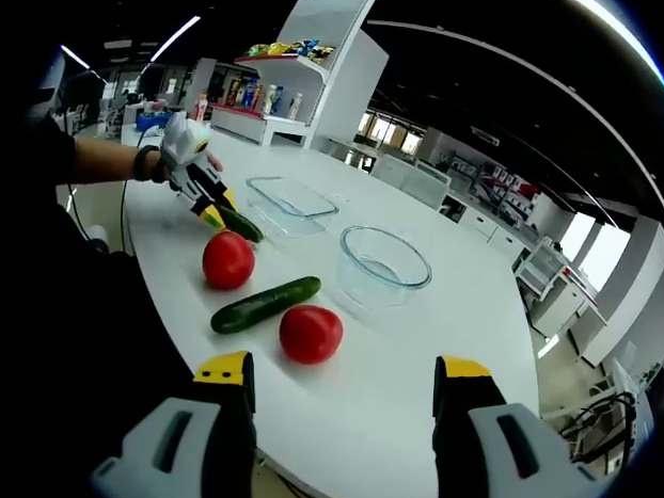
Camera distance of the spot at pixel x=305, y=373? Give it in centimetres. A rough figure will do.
About 22 cm
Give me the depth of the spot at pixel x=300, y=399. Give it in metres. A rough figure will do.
About 0.19 m
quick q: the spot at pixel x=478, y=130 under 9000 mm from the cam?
Yes
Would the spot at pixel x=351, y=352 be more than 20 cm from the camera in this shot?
Yes
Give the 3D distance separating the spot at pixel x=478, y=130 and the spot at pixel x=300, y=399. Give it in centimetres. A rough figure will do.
About 670 cm
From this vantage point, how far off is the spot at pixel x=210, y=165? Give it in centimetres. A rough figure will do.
About 34 cm
